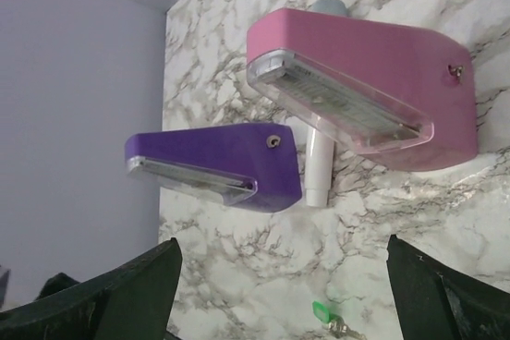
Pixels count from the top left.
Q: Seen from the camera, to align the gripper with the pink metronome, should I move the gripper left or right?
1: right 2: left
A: 1
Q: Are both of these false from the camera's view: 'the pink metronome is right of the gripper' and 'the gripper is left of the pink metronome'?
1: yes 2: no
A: 2
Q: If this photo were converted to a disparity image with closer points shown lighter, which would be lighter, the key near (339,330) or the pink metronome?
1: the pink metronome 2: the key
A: 1
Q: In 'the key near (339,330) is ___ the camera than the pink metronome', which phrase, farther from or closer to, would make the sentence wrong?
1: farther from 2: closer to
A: 2
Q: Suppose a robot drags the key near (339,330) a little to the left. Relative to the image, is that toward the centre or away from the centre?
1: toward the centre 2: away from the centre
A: 1
